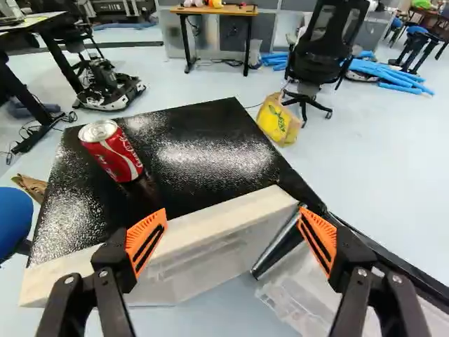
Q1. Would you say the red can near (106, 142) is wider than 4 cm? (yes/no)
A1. Yes

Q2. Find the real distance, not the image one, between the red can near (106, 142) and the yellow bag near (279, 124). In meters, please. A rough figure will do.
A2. 1.49 m

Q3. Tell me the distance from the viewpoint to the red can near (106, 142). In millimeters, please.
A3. 257 mm

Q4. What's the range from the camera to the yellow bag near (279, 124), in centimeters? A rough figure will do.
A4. 154 cm

